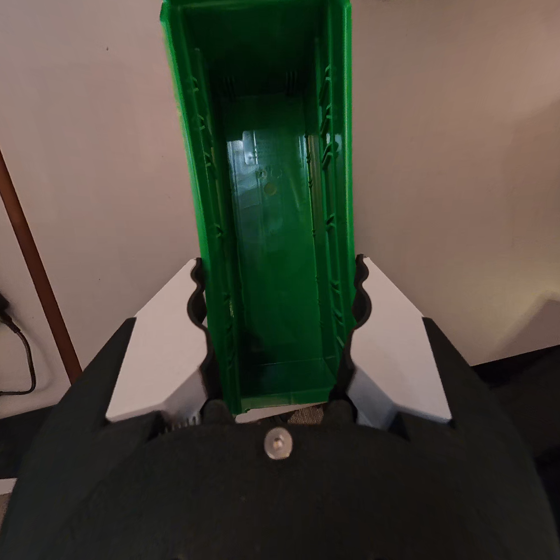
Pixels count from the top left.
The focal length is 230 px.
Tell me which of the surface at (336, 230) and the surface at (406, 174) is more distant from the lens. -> the surface at (406, 174)
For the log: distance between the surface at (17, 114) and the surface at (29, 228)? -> ~12.9 centimeters
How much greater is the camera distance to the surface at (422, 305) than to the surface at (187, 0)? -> ~16.5 centimeters
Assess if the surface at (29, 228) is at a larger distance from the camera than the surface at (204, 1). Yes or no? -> yes
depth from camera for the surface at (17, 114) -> ~26.9 centimeters
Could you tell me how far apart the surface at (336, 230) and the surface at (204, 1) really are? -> ~15.7 centimeters
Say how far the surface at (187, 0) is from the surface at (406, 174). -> ~25.6 centimeters
